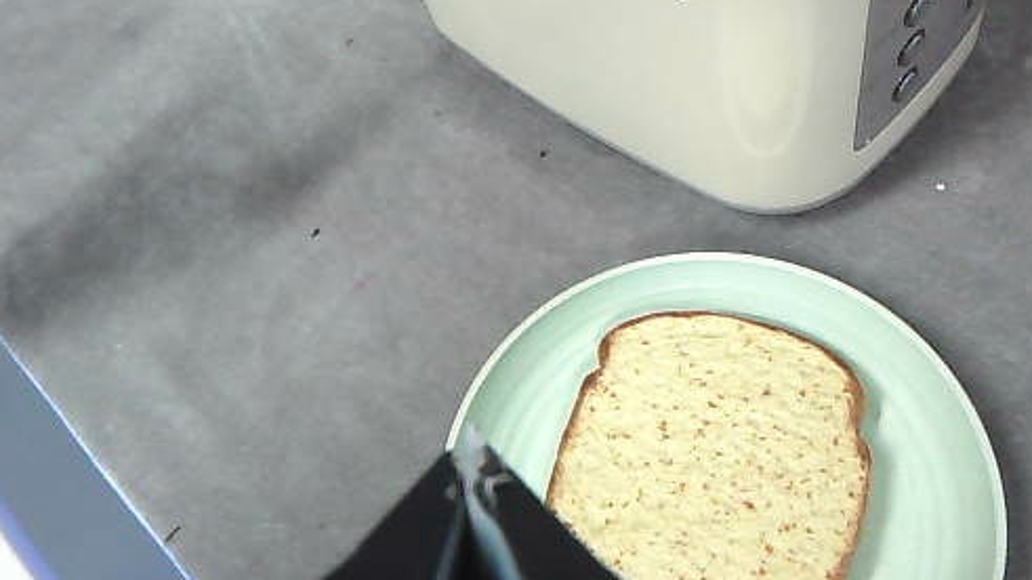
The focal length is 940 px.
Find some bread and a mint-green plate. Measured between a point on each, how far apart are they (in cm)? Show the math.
Bread: at (713, 457), depth ≈ 35.6 cm
Mint-green plate: at (927, 568), depth ≈ 33.5 cm
Difference across the image ≈ 7.8 cm
Depth difference = 35.6 - 33.5 = 2.1 cm
Distance = √(difference across the image² + depth difference²) = √(7.8² + 2.1²) = 8.1 cm
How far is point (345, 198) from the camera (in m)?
0.488
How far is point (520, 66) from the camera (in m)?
0.440
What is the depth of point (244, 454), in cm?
43.8
